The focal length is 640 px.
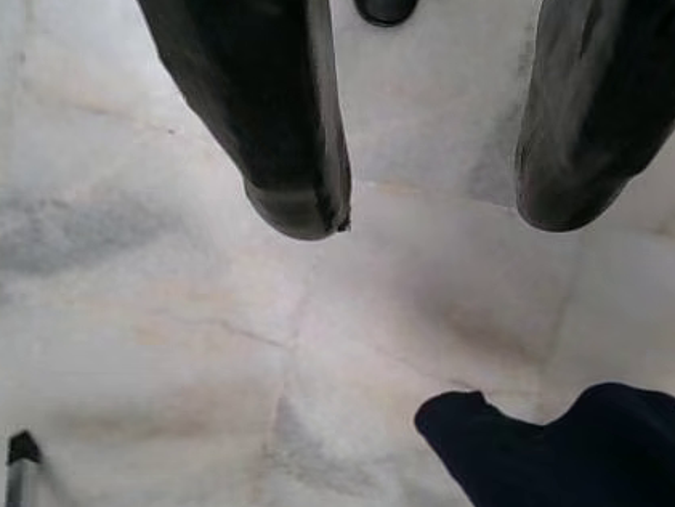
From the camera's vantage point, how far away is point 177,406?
2.268 ft

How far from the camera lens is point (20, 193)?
0.664 meters

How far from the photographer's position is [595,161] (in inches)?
2.95

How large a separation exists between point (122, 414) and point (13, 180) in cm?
26.1

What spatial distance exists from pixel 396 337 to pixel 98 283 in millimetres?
312

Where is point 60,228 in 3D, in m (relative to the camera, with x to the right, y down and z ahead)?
(-0.276, -0.024, 0.668)

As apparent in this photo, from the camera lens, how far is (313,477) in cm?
69.5

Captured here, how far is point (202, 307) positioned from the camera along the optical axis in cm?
68.0

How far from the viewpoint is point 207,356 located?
26.99 inches

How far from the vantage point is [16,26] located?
64.0 centimetres

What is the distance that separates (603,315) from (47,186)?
23.09 inches

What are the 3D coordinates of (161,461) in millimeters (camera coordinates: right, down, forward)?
(-188, 223, 697)

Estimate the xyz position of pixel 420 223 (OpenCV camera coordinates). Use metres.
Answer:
(0.086, -0.030, 0.654)

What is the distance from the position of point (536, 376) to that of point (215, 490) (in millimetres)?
370

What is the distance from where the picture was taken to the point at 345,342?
2.220 ft

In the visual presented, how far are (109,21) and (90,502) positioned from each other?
496 millimetres

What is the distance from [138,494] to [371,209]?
0.398 meters

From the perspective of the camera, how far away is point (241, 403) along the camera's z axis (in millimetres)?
688
